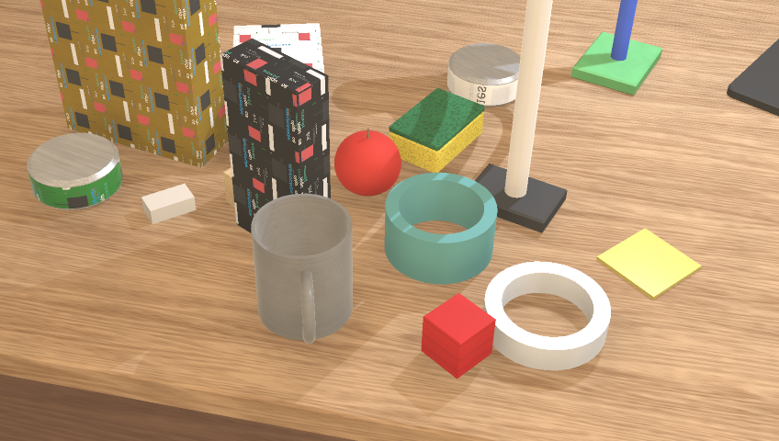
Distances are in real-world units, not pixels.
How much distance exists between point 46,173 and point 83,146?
1.94 inches

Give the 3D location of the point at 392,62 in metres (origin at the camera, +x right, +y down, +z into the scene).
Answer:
(0.004, -0.184, 1.178)

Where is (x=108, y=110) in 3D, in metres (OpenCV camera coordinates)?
(-0.281, -0.110, 1.018)

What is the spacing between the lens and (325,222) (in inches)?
33.52

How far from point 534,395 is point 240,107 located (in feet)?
1.103

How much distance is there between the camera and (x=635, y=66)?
1.153m

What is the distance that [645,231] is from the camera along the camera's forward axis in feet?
3.107

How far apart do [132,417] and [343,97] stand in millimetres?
838

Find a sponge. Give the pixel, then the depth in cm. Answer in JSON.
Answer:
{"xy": [437, 130], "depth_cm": 101.3}

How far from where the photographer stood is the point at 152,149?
3.364ft

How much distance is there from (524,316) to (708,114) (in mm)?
391

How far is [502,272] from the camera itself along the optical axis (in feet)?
2.853

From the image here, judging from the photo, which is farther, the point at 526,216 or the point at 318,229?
the point at 526,216

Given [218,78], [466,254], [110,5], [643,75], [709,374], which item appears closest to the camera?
[709,374]

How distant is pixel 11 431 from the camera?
1.675 metres

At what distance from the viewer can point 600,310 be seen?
2.743ft

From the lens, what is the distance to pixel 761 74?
1.150m

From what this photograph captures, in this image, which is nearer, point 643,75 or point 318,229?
point 318,229

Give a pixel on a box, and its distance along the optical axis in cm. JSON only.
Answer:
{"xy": [274, 127], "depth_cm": 83.0}
